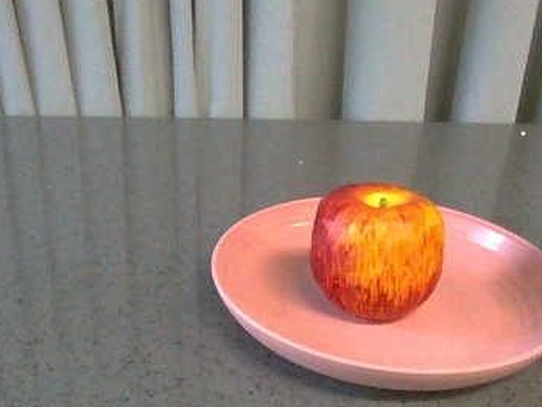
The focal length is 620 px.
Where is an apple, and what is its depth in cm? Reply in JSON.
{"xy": [376, 256], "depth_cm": 30.1}
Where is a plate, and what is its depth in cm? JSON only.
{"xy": [500, 306], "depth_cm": 34.8}
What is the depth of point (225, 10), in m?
0.653
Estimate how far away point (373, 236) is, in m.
0.300
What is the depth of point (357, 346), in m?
0.316
